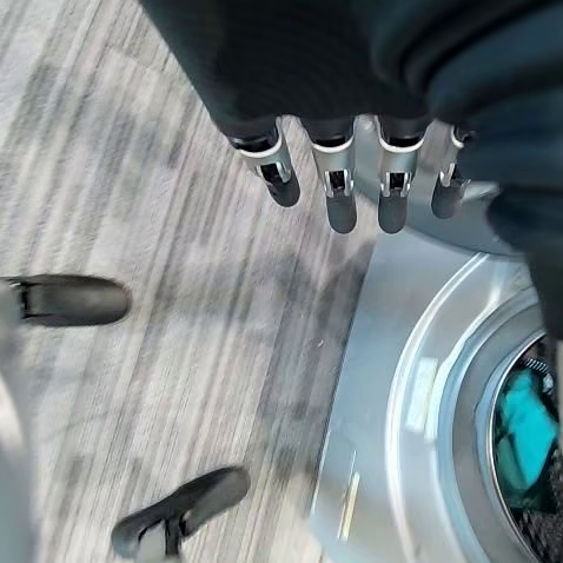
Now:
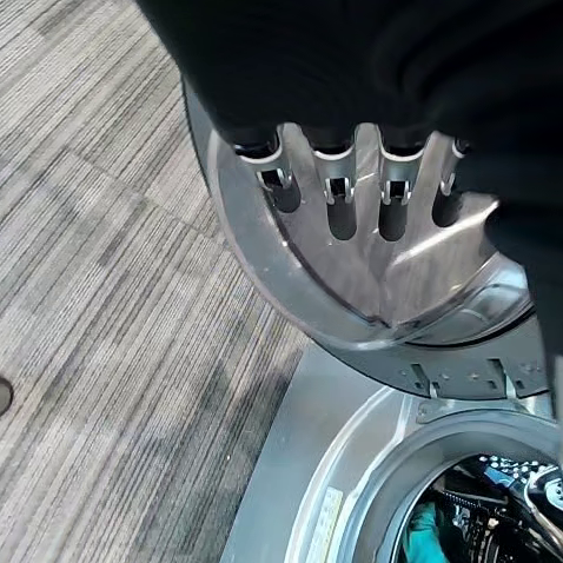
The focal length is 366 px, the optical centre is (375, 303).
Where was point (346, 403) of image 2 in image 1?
[429, 280]
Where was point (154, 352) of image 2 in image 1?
[238, 251]
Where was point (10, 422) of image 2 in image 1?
[134, 319]
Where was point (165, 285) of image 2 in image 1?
[233, 184]
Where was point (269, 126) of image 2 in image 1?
on the gripper
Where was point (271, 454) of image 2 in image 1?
[360, 335]
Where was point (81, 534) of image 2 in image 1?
[215, 406]
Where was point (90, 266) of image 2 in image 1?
[161, 170]
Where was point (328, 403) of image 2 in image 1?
[409, 283]
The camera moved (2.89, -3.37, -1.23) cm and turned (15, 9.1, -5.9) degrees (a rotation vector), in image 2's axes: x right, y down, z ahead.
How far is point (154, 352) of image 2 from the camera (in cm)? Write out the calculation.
In image 1: (238, 251)
Lens distortion: small
Without the rotation = (238, 251) rotated by (-15, -9.1, 5.9) degrees = (170, 329)
Disparity in y = 329 - 352 = -23 px
Pixels from centre = 329 - 303 = 26 px
Depth = (focal length * move down - pixels from centre * move ahead) / disparity = (366 * (-3.37) - 26 * (-1.23)) / (-23) = (-1233.42 - (-31.98)) / (-23) = -1201.44 / (-23) = 52.2 cm
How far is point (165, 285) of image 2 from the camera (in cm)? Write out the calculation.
In image 1: (233, 184)
Lens distortion: small
Without the rotation = (233, 184) rotated by (-15, -9.1, 5.9) degrees = (180, 262)
Disparity in y = 262 - 285 = -23 px
Pixels from centre = 262 - 303 = -41 px
Depth = (focal length * move down - pixels from centre * move ahead) / disparity = (366 * (-3.37) - (-41) * (-1.23)) / (-23) = (-1233.42 - 50.43) / (-23) = -1283.85 / (-23) = 55.8 cm
